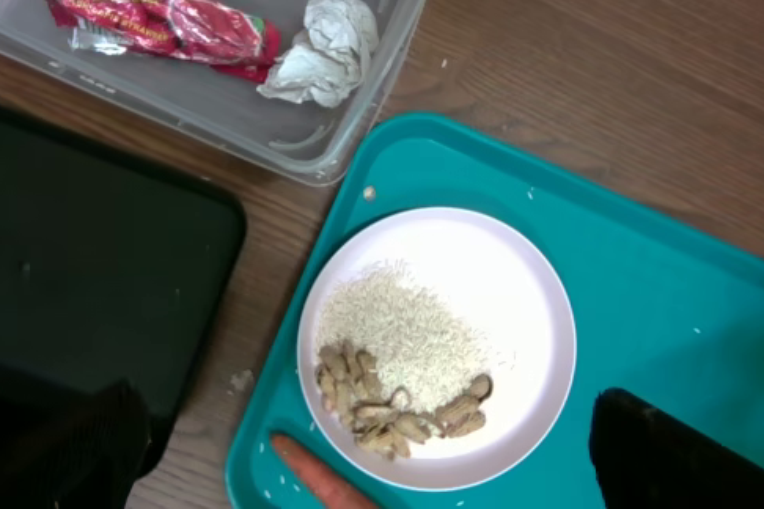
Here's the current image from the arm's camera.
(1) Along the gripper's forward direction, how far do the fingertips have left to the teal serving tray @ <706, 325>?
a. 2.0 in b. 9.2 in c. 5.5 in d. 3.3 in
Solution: b
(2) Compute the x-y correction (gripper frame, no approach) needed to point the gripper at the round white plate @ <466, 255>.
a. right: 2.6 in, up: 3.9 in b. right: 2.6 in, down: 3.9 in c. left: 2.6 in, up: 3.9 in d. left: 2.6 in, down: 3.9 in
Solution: b
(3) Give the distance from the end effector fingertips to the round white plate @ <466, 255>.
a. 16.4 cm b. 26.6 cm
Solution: b
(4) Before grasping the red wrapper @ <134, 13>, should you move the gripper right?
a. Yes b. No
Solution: b
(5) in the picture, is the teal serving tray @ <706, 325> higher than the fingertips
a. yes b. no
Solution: a
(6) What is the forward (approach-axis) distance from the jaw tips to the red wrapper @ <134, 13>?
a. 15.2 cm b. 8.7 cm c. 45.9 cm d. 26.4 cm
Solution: d
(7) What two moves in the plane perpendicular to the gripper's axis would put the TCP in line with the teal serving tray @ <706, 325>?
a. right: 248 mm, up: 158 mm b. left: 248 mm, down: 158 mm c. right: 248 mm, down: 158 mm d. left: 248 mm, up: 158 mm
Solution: c
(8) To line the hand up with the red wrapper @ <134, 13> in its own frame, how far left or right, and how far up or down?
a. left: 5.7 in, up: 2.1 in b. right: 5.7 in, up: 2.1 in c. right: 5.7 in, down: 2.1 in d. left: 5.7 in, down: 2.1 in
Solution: a
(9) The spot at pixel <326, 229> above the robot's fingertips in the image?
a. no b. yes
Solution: b
